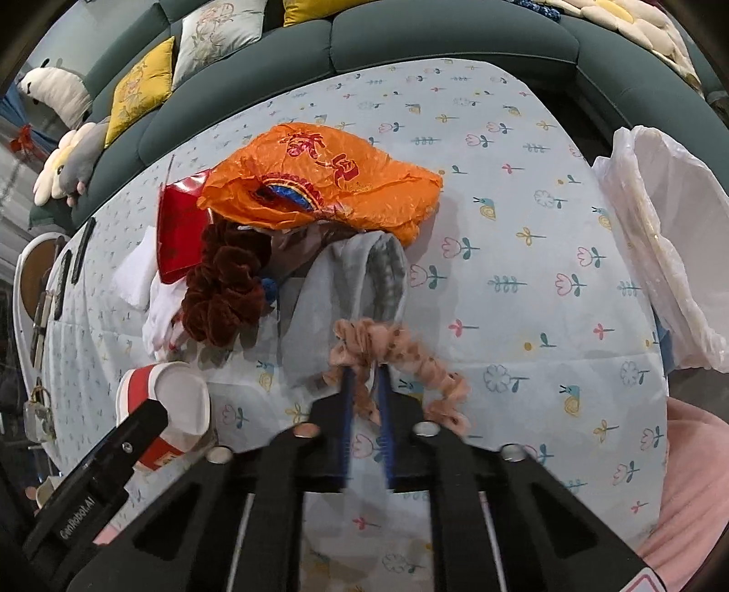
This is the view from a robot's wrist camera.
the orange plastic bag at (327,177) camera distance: 6.0in
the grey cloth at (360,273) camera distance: 5.6in
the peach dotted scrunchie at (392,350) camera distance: 5.0in
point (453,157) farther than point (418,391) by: 1.6in
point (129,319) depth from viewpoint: 9.2in
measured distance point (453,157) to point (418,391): 6.8in
